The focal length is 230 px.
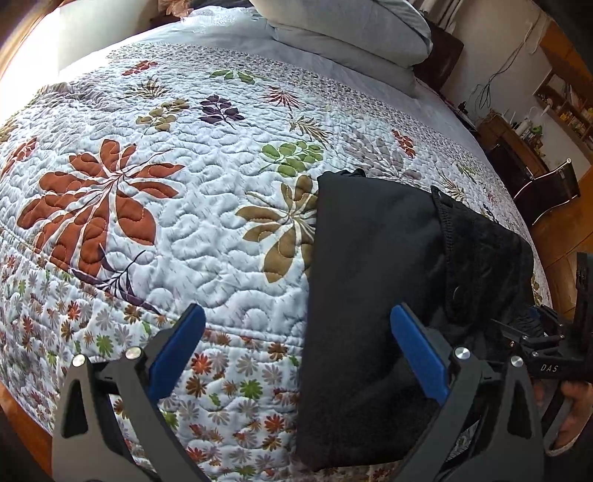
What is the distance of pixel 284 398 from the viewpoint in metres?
0.124

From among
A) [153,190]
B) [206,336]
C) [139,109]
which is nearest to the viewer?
[206,336]

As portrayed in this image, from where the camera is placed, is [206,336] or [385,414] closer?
[385,414]

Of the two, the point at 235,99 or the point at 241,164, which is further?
the point at 235,99

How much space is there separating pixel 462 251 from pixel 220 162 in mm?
231

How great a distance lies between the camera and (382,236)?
0.506 ft

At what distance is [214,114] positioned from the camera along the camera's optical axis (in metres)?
0.255

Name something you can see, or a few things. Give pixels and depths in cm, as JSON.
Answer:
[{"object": "pants", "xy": [374, 296], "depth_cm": 13.7}]

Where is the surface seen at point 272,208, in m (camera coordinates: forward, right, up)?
(0.201, -0.023, 0.031)

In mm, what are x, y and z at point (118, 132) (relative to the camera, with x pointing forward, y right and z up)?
(180, -211, 131)

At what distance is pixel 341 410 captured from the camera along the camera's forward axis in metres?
0.106

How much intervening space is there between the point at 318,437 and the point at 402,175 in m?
0.371

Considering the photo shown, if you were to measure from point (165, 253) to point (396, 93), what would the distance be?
36.80 inches

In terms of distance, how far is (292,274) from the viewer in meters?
0.170

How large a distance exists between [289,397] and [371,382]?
54 mm

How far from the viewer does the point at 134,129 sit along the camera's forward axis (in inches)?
7.51

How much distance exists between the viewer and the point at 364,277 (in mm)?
144

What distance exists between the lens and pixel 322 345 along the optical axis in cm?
13.1
